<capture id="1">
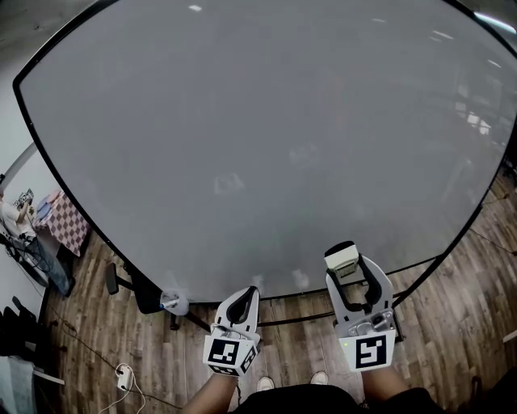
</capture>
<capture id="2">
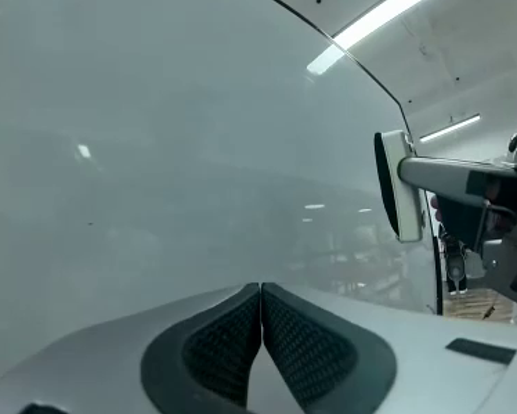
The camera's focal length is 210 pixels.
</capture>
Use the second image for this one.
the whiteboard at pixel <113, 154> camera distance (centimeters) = 15.3
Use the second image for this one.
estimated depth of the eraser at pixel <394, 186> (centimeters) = 17.8
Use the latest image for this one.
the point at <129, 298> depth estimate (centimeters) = 14.5
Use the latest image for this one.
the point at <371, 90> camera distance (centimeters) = 54.3
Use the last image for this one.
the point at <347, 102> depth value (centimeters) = 41.4
